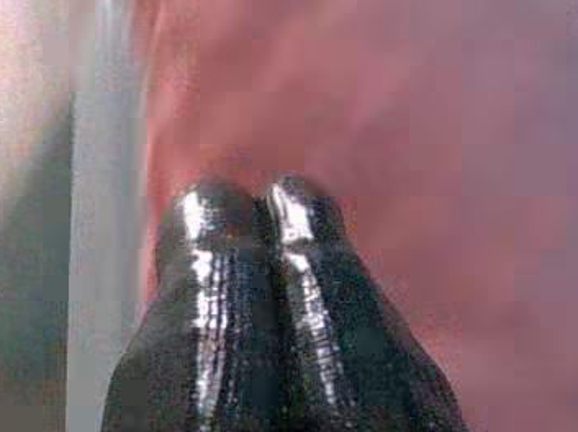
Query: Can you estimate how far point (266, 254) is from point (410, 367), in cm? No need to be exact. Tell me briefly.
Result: Around 2 cm, point to point.
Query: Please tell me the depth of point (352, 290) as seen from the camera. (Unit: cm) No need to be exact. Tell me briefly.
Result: Estimated at 7 cm.
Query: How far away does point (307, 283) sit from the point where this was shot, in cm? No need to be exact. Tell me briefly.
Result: Approximately 7 cm.
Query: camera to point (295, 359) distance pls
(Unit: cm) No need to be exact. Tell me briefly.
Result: Roughly 7 cm.
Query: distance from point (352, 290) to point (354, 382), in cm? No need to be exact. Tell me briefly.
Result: Around 1 cm.
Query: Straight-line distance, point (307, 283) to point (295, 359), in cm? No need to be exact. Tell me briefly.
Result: It's about 1 cm.
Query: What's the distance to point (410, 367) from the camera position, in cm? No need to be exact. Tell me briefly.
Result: It's about 7 cm away.
